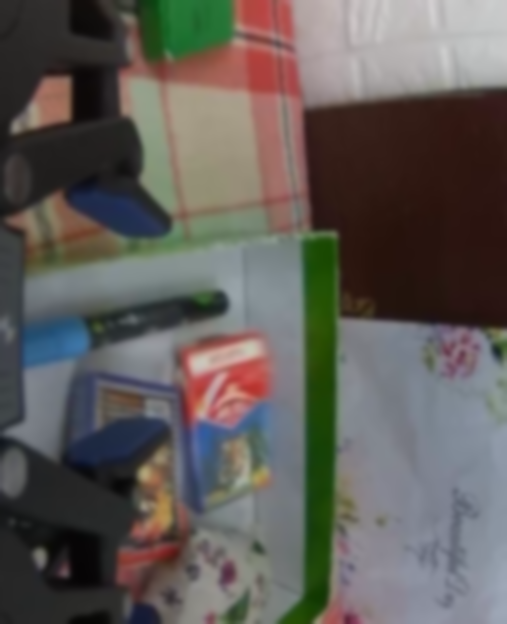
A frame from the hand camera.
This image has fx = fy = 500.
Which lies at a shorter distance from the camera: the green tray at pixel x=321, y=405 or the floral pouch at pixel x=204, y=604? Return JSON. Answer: {"result": "floral pouch"}
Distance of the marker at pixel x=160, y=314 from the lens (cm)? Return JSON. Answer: {"result_cm": 25.5}
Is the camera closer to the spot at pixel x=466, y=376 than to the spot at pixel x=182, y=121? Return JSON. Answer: {"result": false}
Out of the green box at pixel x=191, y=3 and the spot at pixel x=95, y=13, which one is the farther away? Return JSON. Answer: {"result": "green box at pixel x=191, y=3"}
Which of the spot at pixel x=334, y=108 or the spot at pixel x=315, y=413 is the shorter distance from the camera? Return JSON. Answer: {"result": "spot at pixel x=315, y=413"}
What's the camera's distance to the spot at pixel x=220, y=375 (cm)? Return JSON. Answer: {"result_cm": 28.5}
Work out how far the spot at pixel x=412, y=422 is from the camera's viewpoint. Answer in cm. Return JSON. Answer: {"result_cm": 39.6}
